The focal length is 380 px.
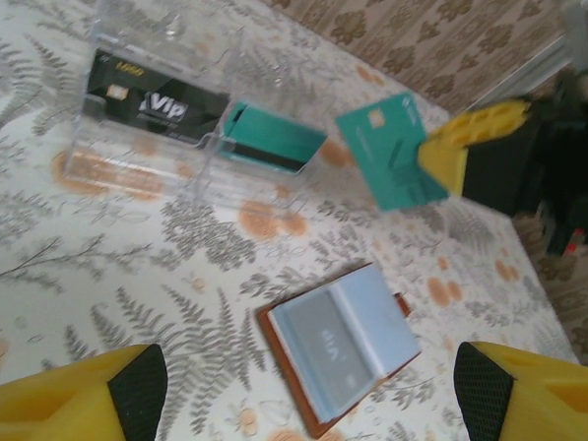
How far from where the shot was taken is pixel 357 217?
45.2 cm

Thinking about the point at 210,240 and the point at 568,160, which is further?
the point at 210,240

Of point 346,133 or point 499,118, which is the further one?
point 346,133

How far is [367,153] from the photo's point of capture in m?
0.27

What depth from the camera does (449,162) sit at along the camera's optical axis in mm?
229

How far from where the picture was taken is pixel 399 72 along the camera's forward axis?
2.583ft

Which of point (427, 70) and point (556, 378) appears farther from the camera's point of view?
point (427, 70)

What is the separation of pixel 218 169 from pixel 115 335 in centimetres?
17.2

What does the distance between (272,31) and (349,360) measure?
457 mm

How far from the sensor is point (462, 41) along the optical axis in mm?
747

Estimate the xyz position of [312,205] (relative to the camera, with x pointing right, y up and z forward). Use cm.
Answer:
(2.0, 1.6, 41.4)

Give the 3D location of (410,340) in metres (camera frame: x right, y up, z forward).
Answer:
(0.113, -0.116, 0.370)

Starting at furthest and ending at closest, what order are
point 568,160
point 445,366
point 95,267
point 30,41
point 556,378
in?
point 445,366, point 30,41, point 95,267, point 568,160, point 556,378

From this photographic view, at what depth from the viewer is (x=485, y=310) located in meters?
0.52

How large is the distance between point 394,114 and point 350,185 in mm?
237

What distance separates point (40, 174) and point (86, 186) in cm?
2.8

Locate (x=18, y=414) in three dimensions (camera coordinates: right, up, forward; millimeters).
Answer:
(-49, -34, 68)

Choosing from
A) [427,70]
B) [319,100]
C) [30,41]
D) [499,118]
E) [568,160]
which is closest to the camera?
[568,160]

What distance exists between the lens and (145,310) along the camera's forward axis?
0.26 metres

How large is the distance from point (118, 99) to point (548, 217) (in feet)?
0.94

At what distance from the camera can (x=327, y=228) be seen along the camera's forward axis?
1.345ft

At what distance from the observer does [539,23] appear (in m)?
0.73

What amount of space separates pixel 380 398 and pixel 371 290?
9.7 centimetres
